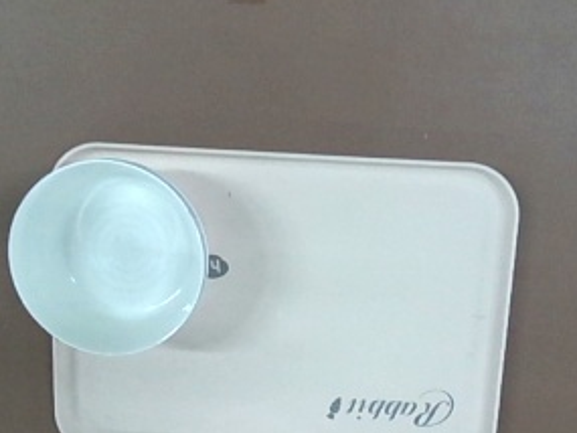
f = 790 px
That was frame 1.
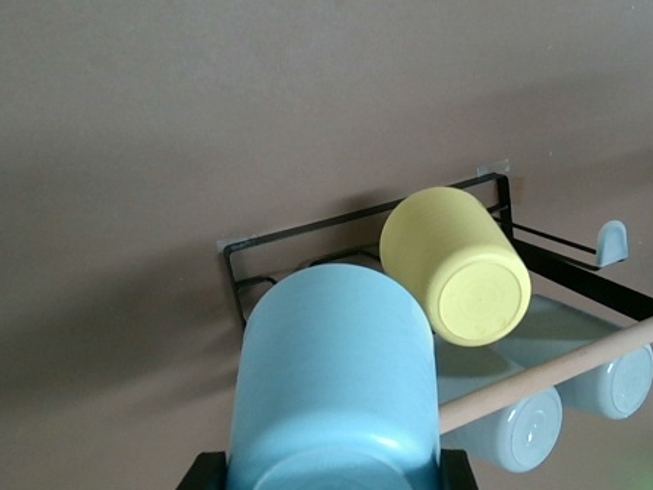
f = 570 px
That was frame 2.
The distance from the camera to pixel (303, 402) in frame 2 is 14.2 cm.
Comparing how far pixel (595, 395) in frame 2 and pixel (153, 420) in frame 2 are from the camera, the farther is pixel (153, 420) in frame 2.
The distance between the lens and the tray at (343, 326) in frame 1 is 52.7 cm.
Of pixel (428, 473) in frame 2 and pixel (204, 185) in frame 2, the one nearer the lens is pixel (428, 473) in frame 2.
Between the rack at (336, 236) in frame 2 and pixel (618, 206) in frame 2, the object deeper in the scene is pixel (618, 206) in frame 2.
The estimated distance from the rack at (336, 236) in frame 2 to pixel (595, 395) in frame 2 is 20.7 cm.
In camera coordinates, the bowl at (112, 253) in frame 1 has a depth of 51.8 cm.
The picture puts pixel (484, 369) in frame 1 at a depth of 52.3 cm.
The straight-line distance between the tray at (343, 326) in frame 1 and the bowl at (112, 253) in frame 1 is 16.0 cm.
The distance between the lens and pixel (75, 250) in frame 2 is 36.5 cm.
